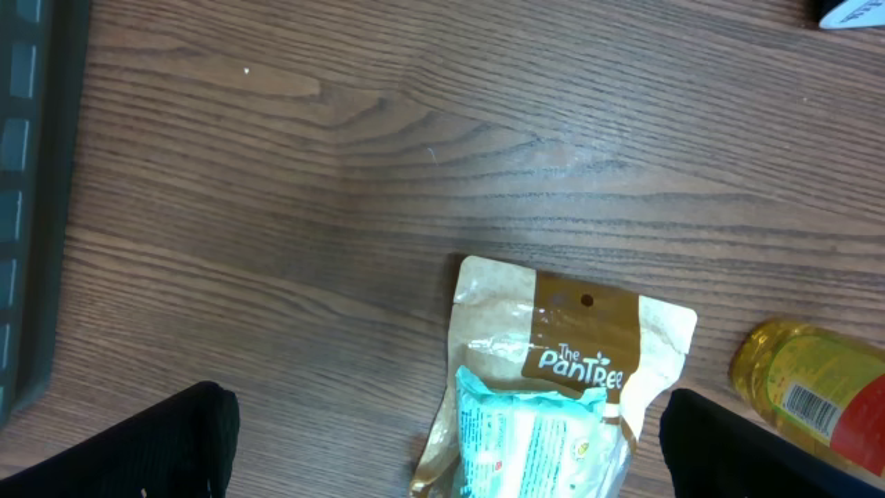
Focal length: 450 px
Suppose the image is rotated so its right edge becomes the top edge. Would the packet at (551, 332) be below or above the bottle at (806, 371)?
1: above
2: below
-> 2: below
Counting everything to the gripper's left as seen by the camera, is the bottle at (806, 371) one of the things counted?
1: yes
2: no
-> 2: no
